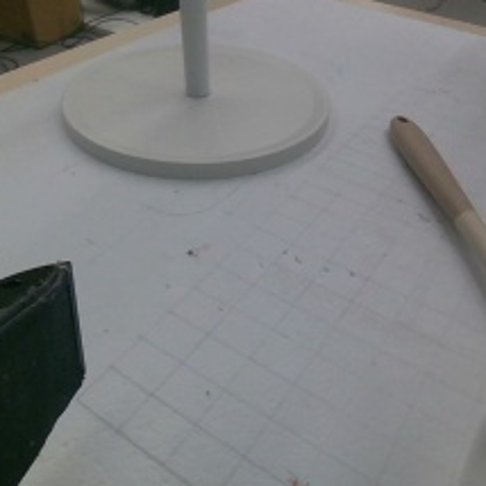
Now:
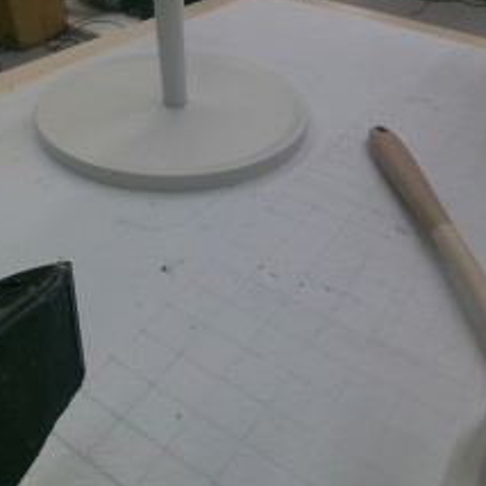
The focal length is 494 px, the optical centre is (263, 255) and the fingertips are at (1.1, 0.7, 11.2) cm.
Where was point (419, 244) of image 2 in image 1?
[441, 231]
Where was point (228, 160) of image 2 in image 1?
[251, 148]
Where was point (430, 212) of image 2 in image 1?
[452, 200]
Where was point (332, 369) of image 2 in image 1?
[357, 350]
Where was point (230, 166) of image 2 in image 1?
[253, 155]
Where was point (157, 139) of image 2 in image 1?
[181, 129]
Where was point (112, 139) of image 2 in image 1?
[136, 129]
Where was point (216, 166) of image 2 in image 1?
[239, 155]
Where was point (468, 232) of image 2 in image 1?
out of view
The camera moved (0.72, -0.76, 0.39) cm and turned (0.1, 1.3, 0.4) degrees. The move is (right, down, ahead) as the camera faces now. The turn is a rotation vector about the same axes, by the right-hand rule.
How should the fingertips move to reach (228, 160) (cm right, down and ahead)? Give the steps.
In image 1: (251, 148)
Lens distortion: small
Without the rotation = (251, 148) rotated by (-0.1, -1.3, -0.4) degrees = (239, 149)
Parallax in x = 239 - 228 = 11 px
Pixels from centre = 239 - 263 = -24 px
Depth = (focal length * move right - pixels from centre * move ahead) / parallax = (494 * 0.72 - (-24) * 0.39) / 11 = (355.68 - (-9.36)) / 11 = 365.04 / 11 = 33.2 cm
Right of the camera = (x - centre x) * depth / focal length = (228 - 263) * 33.2 / 494 = -2.4 cm
Down from the camera = (y - centre y) * depth / focal length = (160 - 255) * 33.2 / 494 = -6.4 cm
From the fingertips = (right, down, depth) - fingertips = (-2.4, -6.4, 33.2) - (1.1, 0.7, 11.2) = (-3.5, -7.1, 22.0) cm
Would closing now pinch that exact spot? no
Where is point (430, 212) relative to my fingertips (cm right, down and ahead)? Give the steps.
In image 1: (452, 200)
Lens distortion: small
Without the rotation = (452, 200) rotated by (-0.1, -1.3, -0.4) degrees = (439, 200)
Parallax in y = 200 - 212 = -12 px
Pixels from centre = 200 - 255 = -55 px
Depth = (focal length * move down - pixels from centre * move ahead) / parallax = (494 * (-0.76) - (-55) * 0.39) / (-12) = (-375.44 - (-21.45)) / (-12) = -353.99 / (-12) = 29.5 cm
Right of the camera = (x - centre x) * depth / focal length = (430 - 263) * 29.5 / 494 = 10.0 cm
Down from the camera = (y - centre y) * depth / focal length = (212 - 255) * 29.5 / 494 = -2.6 cm
From the fingertips = (right, down, depth) - fingertips = (10.0, -2.6, 29.5) - (1.1, 0.7, 11.2) = (8.9, -3.3, 18.3) cm
Would closing now pinch that exact spot? no
